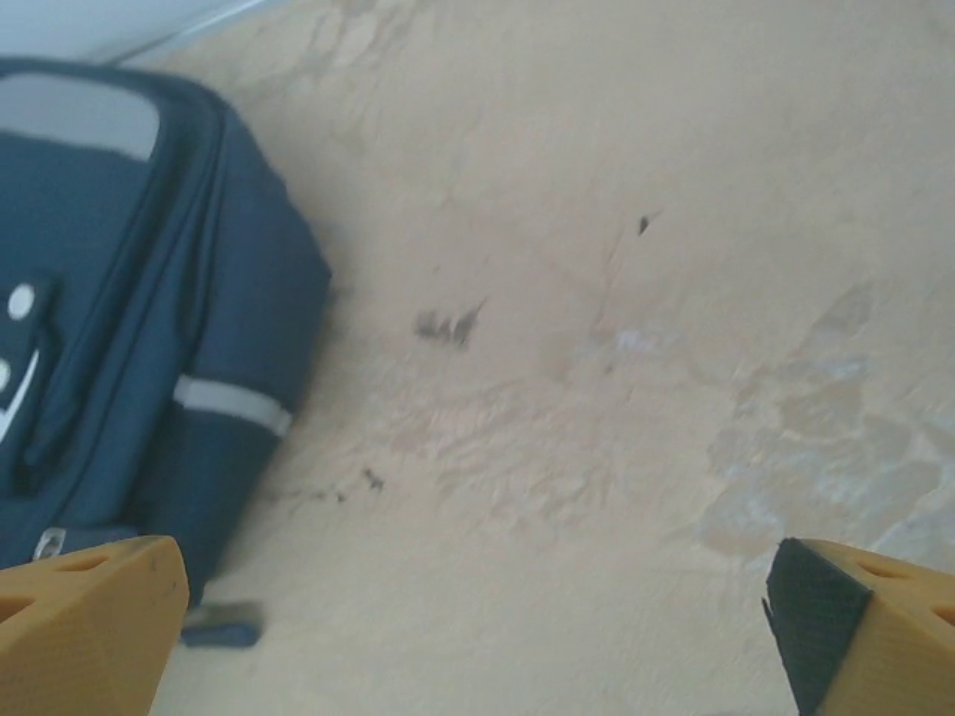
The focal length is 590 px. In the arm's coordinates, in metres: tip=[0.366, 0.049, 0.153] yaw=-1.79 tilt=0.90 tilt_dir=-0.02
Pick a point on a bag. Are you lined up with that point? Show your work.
Bag: at (164, 272)
Spot straight below the gripper: (574, 589)
Offset right in the image ≈ -0.154 m
Offset up in the image ≈ 0.121 m
Image right, in the arm's axes = (cos(yaw), sin(yaw)) = (cos(-1.79), sin(-1.79)) = (-0.217, -0.976)
Image up, in the arm's axes = (-sin(yaw), cos(yaw)) = (0.976, -0.217)
Move = offset right × image right + offset up × image up = -0.154 × (-0.217, -0.976) + 0.121 × (0.976, -0.217) = (0.152, 0.124) m
Goal = tip + move = (0.366, 0.049) + (0.152, 0.124) = (0.518, 0.173) m
Distance to move = √(0.152² + 0.124²) = 0.196 m
Lined up (within 0.02 m)? 0.196 ≥ 0.02, so no
